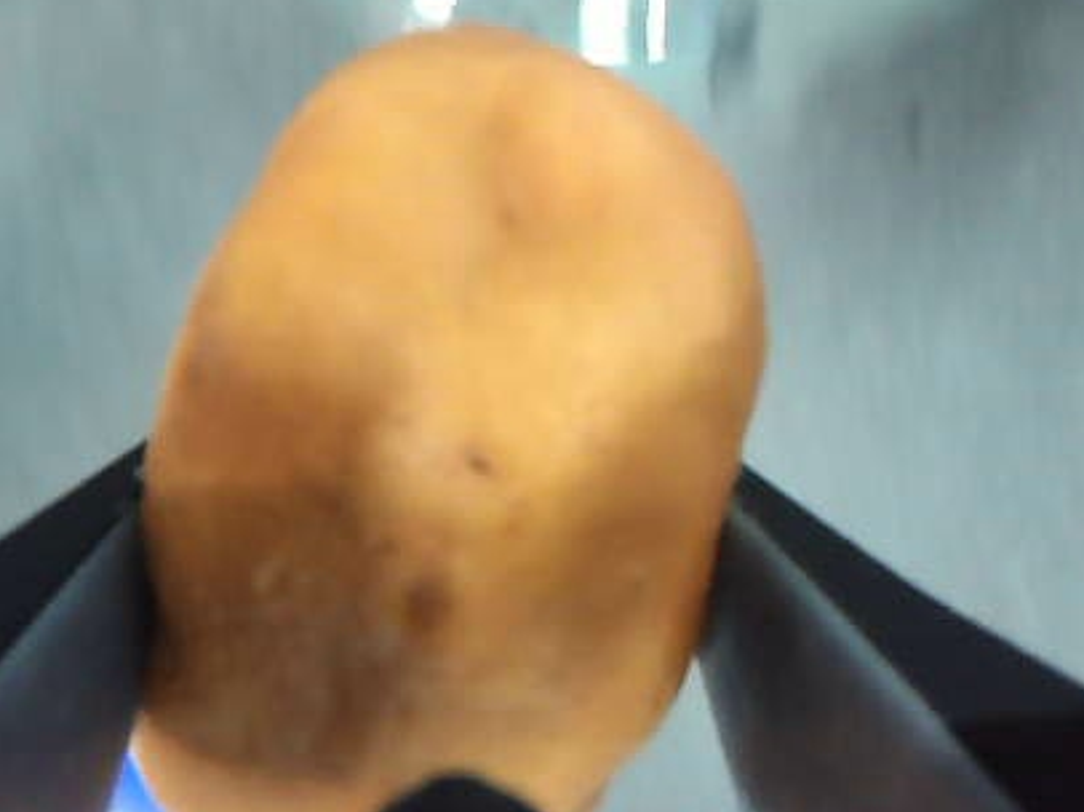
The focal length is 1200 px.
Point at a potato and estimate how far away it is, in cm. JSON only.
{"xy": [465, 367], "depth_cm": 9.3}
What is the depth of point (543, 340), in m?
0.095
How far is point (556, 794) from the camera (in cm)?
10.0
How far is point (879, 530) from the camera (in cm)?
32.4
